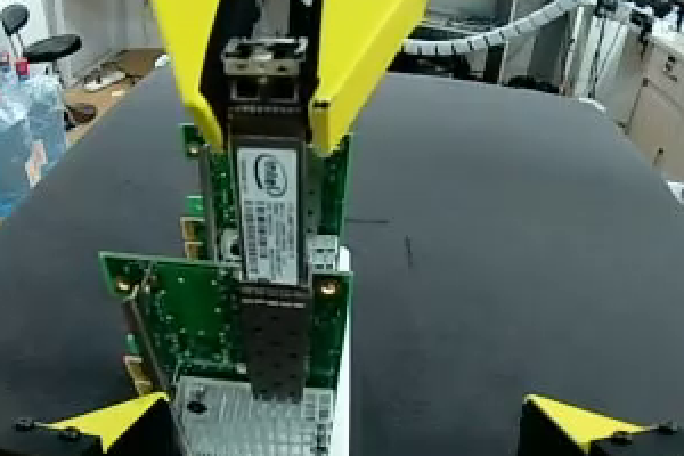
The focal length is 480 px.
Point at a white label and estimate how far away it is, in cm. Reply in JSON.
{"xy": [267, 183], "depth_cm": 9.4}
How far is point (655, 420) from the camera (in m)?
0.24
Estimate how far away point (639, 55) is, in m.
1.78
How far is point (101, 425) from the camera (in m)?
0.08
